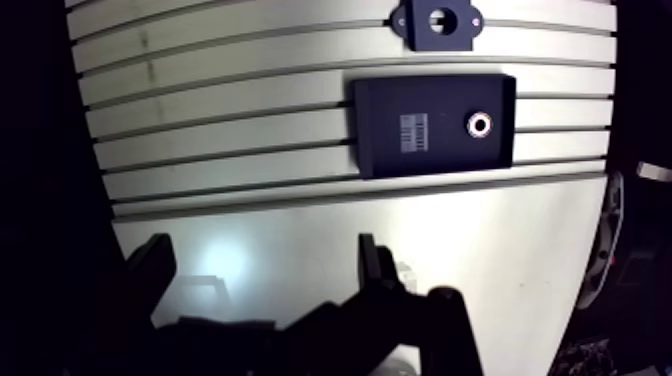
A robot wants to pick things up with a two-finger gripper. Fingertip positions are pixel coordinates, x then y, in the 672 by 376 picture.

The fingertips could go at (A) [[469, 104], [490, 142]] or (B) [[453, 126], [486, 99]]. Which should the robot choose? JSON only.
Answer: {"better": "A", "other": "slips"}

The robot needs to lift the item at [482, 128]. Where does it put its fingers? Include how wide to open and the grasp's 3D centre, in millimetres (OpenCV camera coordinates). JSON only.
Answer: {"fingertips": [[468, 143], [488, 106]], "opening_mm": 57, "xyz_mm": [195, -98, 478]}

